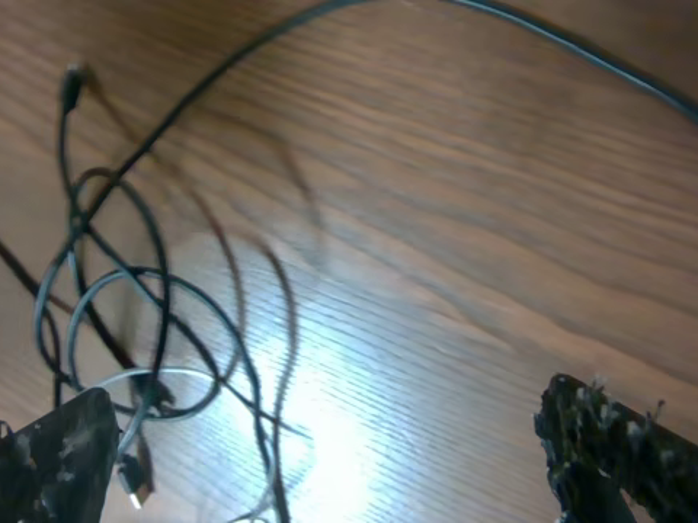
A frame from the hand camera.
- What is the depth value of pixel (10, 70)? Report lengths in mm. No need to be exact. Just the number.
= 280
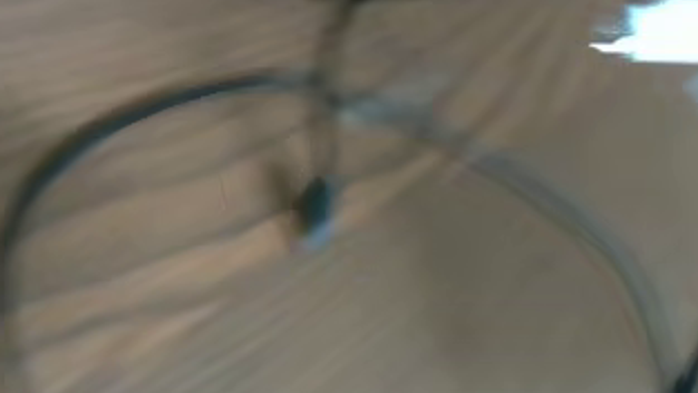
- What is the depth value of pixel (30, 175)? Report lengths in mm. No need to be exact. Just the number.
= 235
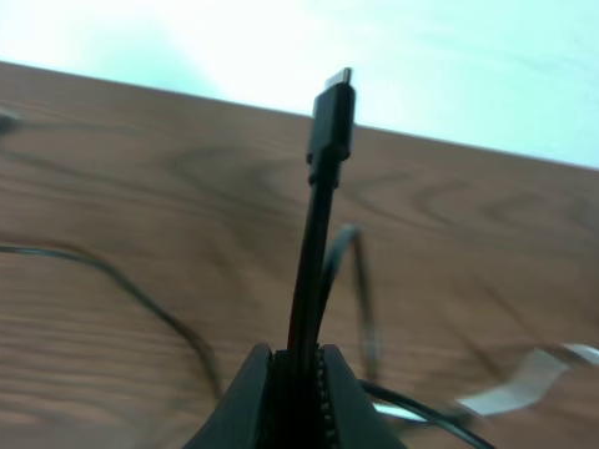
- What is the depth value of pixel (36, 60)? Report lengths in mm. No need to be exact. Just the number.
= 439
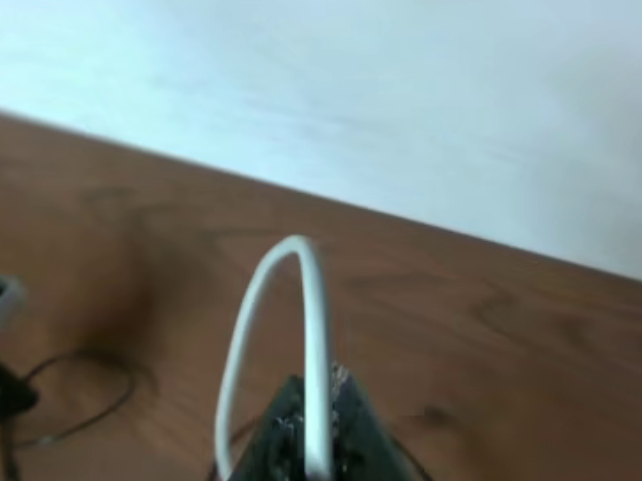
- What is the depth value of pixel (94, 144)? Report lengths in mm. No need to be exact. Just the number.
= 862
